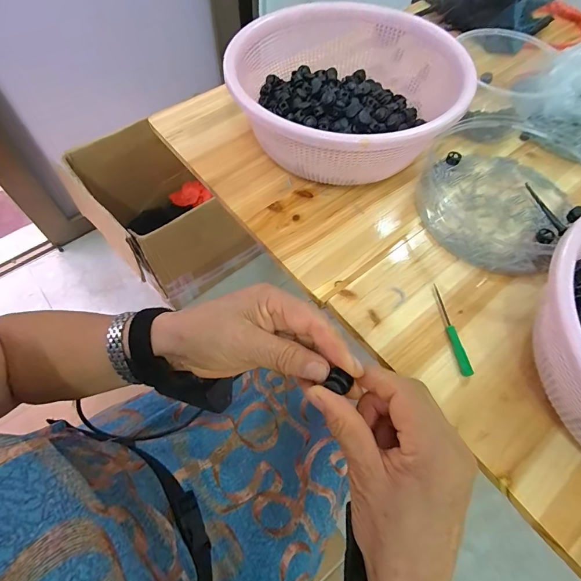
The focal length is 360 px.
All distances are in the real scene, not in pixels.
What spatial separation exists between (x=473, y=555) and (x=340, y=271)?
96.1 cm

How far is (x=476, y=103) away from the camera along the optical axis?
0.55m

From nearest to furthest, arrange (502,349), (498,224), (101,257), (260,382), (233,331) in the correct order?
(233,331) → (502,349) → (498,224) → (260,382) → (101,257)

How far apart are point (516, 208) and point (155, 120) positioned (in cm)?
49.4

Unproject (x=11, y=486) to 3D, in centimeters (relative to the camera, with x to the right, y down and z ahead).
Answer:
(-15.9, 11.2, 20.6)

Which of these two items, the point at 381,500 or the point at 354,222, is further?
the point at 354,222

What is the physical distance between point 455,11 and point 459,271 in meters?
0.54

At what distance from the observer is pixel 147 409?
1.586ft

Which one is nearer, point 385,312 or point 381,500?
point 381,500

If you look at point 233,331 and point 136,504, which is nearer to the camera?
point 233,331

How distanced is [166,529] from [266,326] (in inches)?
8.65

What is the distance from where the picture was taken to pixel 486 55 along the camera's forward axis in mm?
601

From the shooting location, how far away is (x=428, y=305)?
37.1 centimetres

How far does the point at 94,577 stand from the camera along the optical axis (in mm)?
215

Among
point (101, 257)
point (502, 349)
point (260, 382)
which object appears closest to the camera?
point (502, 349)

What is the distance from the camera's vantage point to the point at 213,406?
1.004 ft

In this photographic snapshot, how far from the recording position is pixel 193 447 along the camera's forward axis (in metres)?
0.45

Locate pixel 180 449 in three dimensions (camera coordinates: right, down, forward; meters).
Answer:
(-0.130, 0.188, 0.427)

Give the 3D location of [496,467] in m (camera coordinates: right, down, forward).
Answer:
(0.169, 0.145, 0.296)

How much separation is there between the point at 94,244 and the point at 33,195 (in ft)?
0.86

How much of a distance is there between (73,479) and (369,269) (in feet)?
1.03

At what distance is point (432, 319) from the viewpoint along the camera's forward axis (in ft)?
1.19

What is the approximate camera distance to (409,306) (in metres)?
0.37
